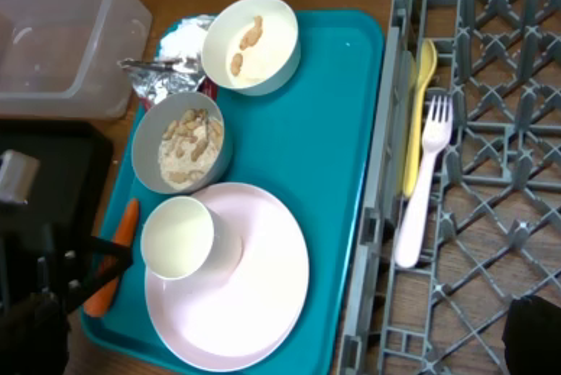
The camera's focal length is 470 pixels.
Need to align with the pink plate at pixel (223, 325): what's my horizontal and vertical correction? Reply in plain English.
Lining up the fingers on the pink plate at pixel (223, 325) means moving them 2.5 inches left and 11.4 inches down.
how far left or right do the fingers have to go to be in line with the teal tray at pixel (304, 126)
Reply in plain English.
The TCP must translate sideways to align with the teal tray at pixel (304, 126), by 0.7 inches right.
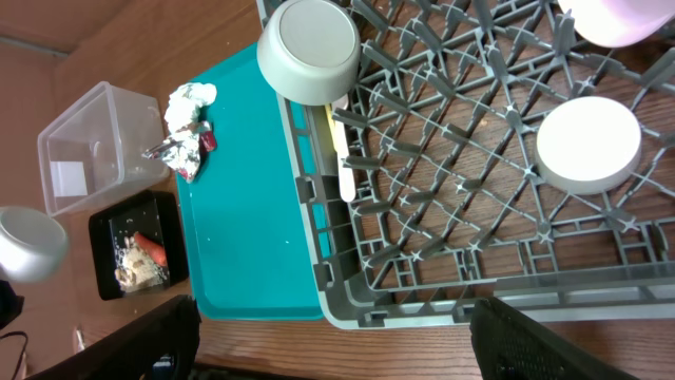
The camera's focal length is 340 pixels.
Need to align with the small white cup at pixel (310, 41): what's my horizontal and vertical correction? Reply in plain English.
Lining up the fingers on the small white cup at pixel (310, 41) means moving them 1.1 inches left and 2.5 inches up.
